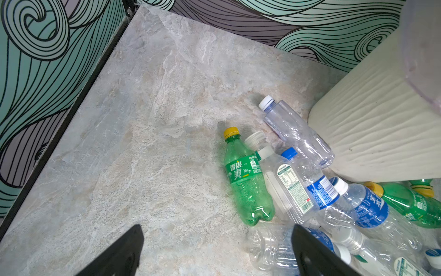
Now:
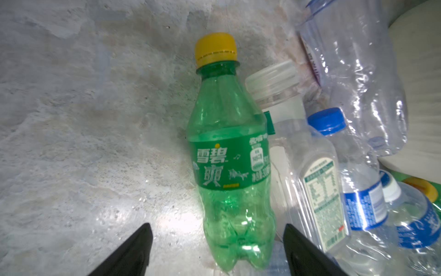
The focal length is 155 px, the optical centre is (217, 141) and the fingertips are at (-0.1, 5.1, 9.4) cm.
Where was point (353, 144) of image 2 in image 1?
[305, 161]
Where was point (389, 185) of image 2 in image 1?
[337, 182]
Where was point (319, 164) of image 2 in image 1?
[282, 166]
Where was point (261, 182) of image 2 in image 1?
[257, 173]
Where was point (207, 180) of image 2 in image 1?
[236, 177]
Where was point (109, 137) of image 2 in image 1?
[190, 172]
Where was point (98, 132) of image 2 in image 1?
[186, 170]
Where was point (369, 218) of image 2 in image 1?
[327, 197]
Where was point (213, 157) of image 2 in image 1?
[236, 166]
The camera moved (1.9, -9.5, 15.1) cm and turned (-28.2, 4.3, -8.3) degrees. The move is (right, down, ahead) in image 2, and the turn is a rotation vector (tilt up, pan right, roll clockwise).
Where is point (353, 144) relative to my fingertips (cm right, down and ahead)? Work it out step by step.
Match in image 1: (305, 161)
Lens distortion: small
Without the rotation = (305, 161) rotated by (28.2, -4.3, 8.3) degrees = (295, 95)
Parallax in x = 295 - 353 = -58 px
Pixels from centre = 295 - 217 = 78 px
Depth = (focal length * move right - pixels from centre * move ahead) / parallax = (155 * 1.9 - 78 * 15.1) / (-58) = (294.5 - 1177.8) / (-58) = -883.3 / (-58) = 15.2 cm
Right of the camera = (x - centre x) * depth / focal length = (353 - 217) * 15.2 / 155 = 13.3 cm
Down from the camera = (y - centre y) * depth / focal length = (144 - 141) * 15.2 / 155 = 0.3 cm
Offset = (right, down, depth) - fingertips = (13.3, 0.3, 15.2) - (-0.1, 5.1, 9.4) = (13.4, -4.8, 5.8) cm
Would closing now pinch that exact spot? no
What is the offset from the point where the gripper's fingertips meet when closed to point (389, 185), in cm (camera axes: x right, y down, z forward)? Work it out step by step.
Match in image 1: (337, 182)
Lens distortion: small
Without the rotation = (337, 182) rotated by (28.2, -4.3, 8.3) degrees = (315, 119)
Parallax in x = 315 - 389 = -74 px
Pixels from centre = 315 - 217 = 98 px
Depth = (focal length * move right - pixels from centre * move ahead) / parallax = (155 * 1.9 - 98 * 15.1) / (-74) = (294.5 - 1479.8) / (-74) = -1185.3 / (-74) = 16.0 cm
Right of the camera: about 17.9 cm
Down from the camera: about 4.2 cm
Offset = (right, down, depth) - fingertips = (17.9, 4.2, 16.0) - (-0.1, 5.1, 9.4) = (18.0, -0.9, 6.6) cm
Would closing now pinch that exact spot? no
